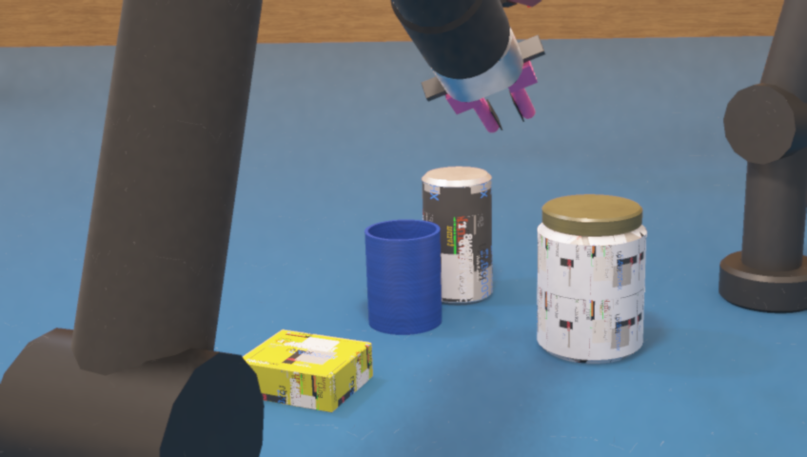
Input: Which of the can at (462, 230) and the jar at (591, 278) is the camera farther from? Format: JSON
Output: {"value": "can"}
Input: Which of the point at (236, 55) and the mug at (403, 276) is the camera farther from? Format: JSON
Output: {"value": "mug at (403, 276)"}
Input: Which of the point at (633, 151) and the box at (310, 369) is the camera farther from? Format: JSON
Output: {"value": "point at (633, 151)"}
